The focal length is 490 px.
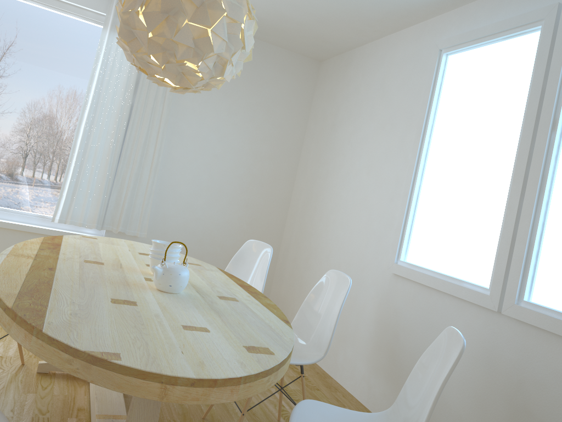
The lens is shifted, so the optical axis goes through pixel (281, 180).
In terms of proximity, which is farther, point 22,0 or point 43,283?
point 22,0

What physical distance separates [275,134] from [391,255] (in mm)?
2094

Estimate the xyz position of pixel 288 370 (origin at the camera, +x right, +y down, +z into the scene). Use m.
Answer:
(0.06, 1.39, 3.58)

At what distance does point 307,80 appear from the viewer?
5010 millimetres

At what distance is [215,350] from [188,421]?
1.30m

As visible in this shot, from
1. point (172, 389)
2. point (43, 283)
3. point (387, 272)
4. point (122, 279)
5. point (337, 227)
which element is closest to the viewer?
point (172, 389)

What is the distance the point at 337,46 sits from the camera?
448 cm

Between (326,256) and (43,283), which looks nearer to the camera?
(43,283)

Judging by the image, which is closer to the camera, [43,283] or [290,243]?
[43,283]

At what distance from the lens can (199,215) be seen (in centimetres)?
464

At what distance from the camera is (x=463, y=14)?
10.4 feet

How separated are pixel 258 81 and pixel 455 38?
217 centimetres

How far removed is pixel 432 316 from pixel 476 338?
0.34 m

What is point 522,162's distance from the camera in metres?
2.43

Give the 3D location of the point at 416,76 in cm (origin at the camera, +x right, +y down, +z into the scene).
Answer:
(97, -74, 348)

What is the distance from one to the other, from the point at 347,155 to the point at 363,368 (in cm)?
171

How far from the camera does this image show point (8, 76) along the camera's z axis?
160 inches

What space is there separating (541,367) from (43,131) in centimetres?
399

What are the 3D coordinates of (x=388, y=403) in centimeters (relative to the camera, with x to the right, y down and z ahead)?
(67, 138, 300)

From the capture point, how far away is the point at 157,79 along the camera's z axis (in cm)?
219

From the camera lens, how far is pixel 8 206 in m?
4.11

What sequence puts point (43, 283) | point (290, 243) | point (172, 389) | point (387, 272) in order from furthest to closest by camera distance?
point (290, 243)
point (387, 272)
point (43, 283)
point (172, 389)

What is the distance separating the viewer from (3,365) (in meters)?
2.64
